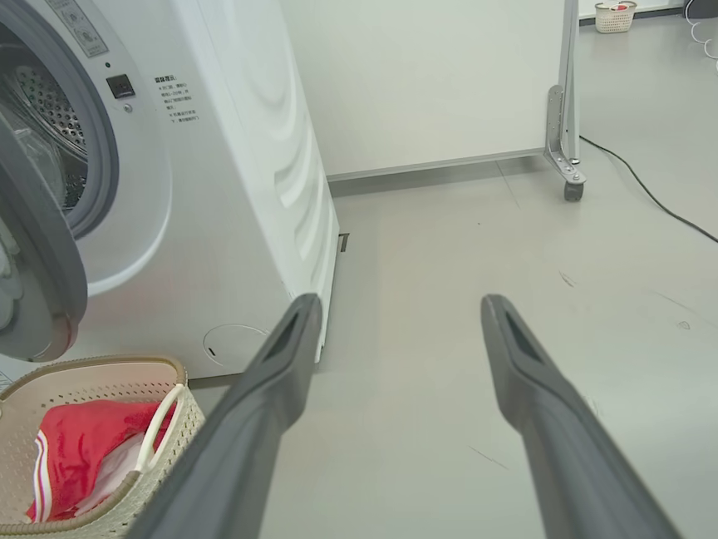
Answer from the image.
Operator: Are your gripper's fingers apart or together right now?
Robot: My gripper is open, with its two fingers spread apart.
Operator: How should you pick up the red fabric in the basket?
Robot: Pinch a loose fold of the fabric and lift it slowly so it doesn't snag on the basket's rim or handle.
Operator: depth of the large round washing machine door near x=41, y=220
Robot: About 33.7 centimeters.
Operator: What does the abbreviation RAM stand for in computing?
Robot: Random access memory
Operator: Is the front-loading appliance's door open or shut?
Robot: Wide open
